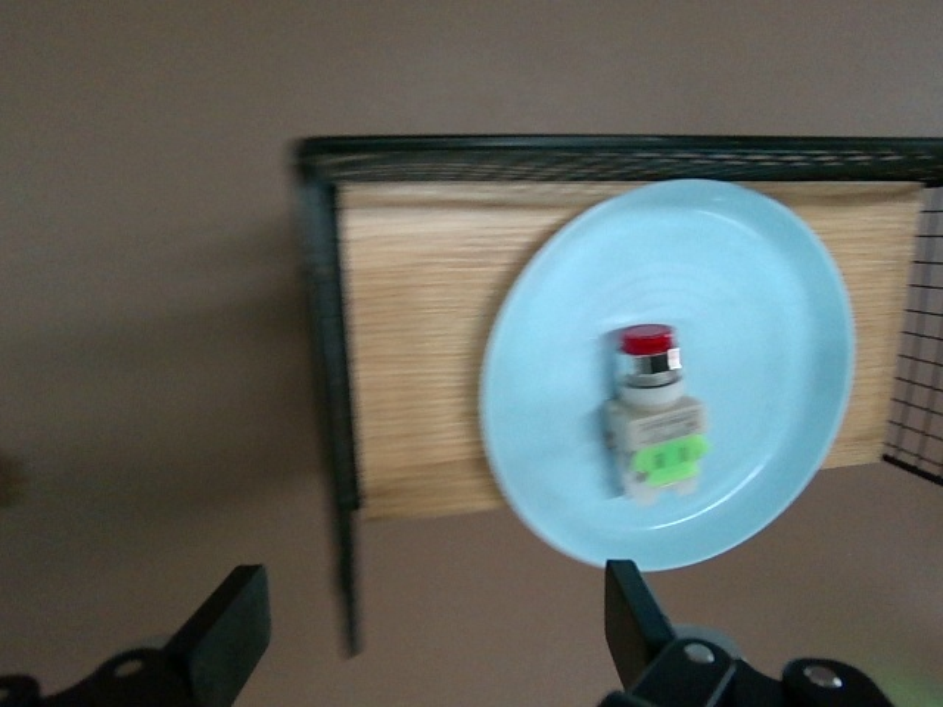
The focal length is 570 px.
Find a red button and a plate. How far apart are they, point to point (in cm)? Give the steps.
Red button: at (646, 339), depth ~ 26.5 cm
Plate: at (709, 258), depth ~ 27.1 cm
Offset in the image plane ~ 5.1 cm
Depth offset = 27.1 - 26.5 = 0.6 cm
Distance = sqrt(offset in the image plane**2 + depth offset**2) = sqrt(5.1**2 + 0.6**2) = 5.1 cm
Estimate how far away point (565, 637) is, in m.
0.50
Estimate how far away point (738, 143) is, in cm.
22.6
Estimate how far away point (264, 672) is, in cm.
44.9
